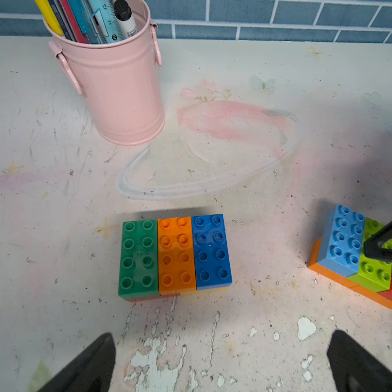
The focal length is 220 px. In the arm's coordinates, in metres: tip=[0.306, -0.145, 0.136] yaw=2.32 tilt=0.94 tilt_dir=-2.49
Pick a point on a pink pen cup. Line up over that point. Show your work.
Pink pen cup: pixel (119, 84)
Going straight down, the gripper lands at: (204, 331)
Error right in the image ≈ -0.100 m
Error up in the image ≈ 0.209 m
Image right, in the arm's axes = (cos(yaw), sin(yaw)) = (cos(2.32), sin(2.32)) = (-0.681, 0.732)
Image up, in the arm's axes = (-sin(yaw), cos(yaw)) = (-0.732, -0.681)
Move = error right × image right + error up × image up = -0.100 × (-0.681, 0.732) + 0.209 × (-0.732, -0.681) = (-0.085, -0.216) m
New position = tip + move = (0.306, -0.145) + (-0.085, -0.216) = (0.221, -0.361) m
Length of the move = √((-0.085)² + (-0.216)²) = 0.232 m
Lined up already (within 0.02 m)? 0.232 ≥ 0.02, so no
